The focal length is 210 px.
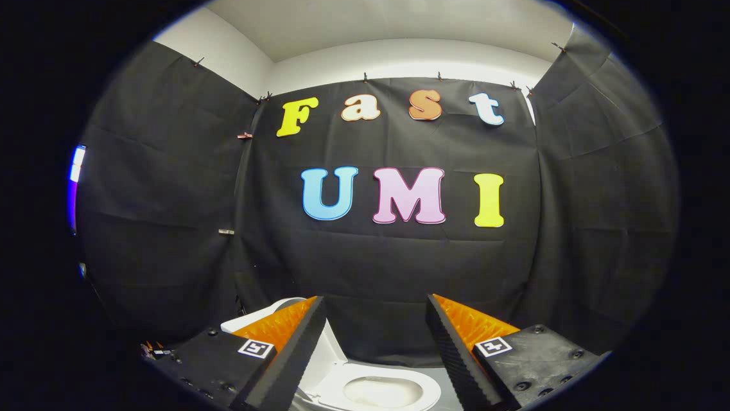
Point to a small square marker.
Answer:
[256,347]

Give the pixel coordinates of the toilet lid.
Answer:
(264,314)

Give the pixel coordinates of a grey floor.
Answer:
[450, 407]

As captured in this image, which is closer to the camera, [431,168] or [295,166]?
[431,168]

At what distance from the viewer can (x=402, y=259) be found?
2.909 ft

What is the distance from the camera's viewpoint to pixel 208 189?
1024 millimetres

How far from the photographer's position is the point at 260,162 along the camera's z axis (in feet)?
4.156

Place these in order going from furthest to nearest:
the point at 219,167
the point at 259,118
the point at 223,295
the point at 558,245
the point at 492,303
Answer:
the point at 259,118 → the point at 219,167 → the point at 223,295 → the point at 492,303 → the point at 558,245

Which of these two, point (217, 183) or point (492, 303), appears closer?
point (492, 303)

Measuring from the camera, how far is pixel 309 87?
141.8cm

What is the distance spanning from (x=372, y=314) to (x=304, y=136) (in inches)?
48.41

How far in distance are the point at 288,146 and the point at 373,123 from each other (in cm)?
56.2

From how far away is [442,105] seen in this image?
105.5cm

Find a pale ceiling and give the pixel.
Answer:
(379, 15)

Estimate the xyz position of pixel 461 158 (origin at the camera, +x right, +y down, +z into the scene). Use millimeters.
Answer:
(470, -265, 930)

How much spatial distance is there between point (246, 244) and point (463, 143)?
1395mm

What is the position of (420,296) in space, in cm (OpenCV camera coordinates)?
(24.1, 46.5, 83.4)

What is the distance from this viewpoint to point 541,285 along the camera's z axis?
2.068 ft

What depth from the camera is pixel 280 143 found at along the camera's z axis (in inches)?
50.09

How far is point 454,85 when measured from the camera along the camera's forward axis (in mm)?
1077

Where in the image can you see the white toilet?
(373, 391)

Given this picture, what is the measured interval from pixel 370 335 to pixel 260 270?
75.1 cm
